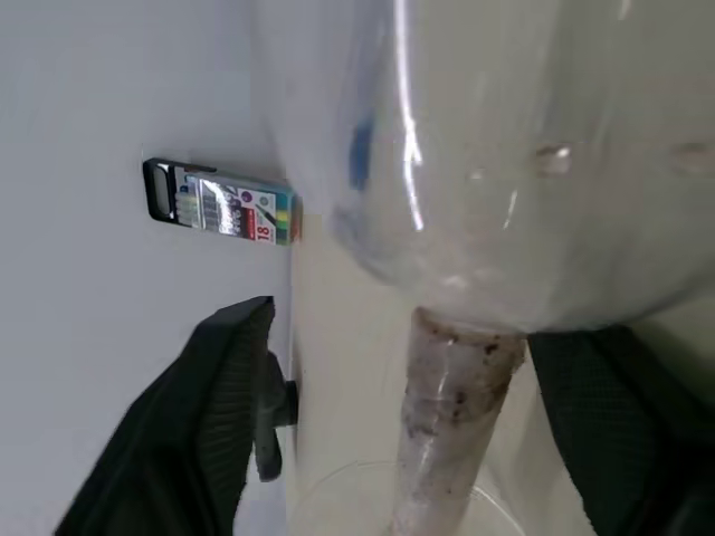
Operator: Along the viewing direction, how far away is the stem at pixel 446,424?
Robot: 8.7 centimetres
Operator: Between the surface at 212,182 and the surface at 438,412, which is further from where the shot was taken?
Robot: the surface at 212,182
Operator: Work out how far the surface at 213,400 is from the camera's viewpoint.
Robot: 6.7 centimetres
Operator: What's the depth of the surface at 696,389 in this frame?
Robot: 6.8 centimetres
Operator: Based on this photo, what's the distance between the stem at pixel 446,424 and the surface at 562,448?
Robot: 2.3 centimetres
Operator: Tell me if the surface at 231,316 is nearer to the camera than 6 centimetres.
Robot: no
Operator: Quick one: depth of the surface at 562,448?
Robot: 8.6 centimetres
